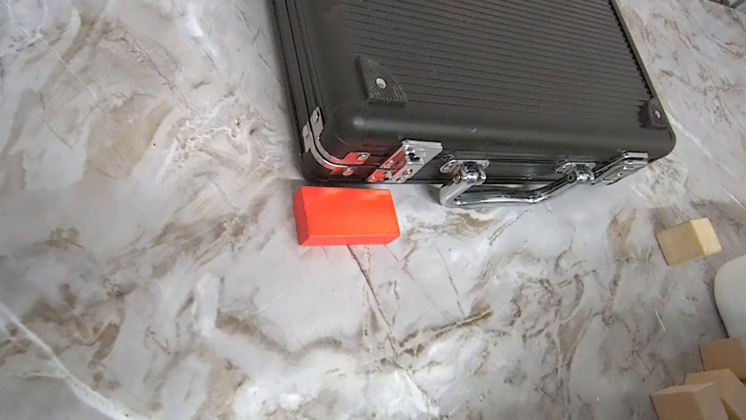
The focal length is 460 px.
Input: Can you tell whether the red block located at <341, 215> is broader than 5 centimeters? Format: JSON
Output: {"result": false}
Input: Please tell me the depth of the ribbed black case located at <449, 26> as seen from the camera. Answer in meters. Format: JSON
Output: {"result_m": 0.279}
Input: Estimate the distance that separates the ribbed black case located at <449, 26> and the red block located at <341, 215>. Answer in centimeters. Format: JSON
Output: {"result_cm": 13.0}
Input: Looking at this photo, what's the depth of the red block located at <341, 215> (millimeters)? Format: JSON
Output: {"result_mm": 262}
